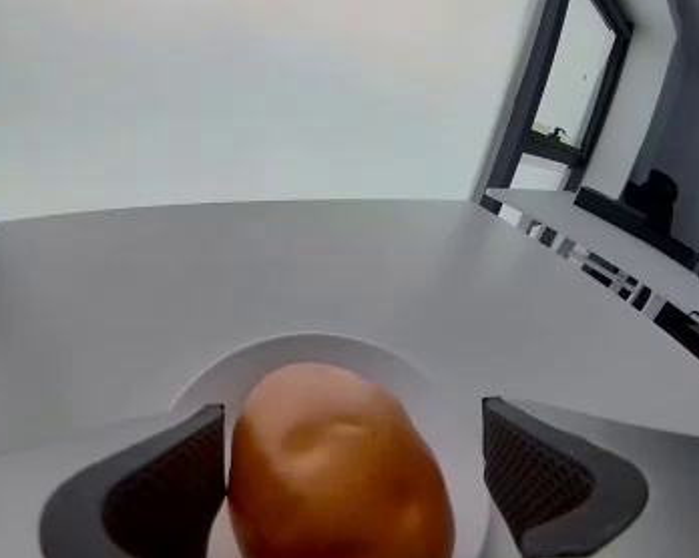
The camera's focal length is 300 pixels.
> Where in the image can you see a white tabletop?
column 221, row 269
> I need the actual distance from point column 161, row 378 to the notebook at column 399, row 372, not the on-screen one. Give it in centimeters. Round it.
not in this picture
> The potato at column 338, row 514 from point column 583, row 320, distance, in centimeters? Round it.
around 40 cm
